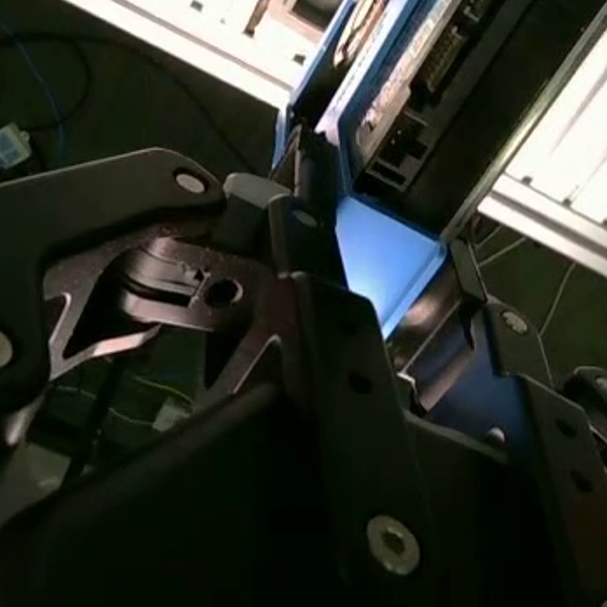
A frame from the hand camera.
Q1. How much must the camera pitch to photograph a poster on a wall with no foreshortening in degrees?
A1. 57

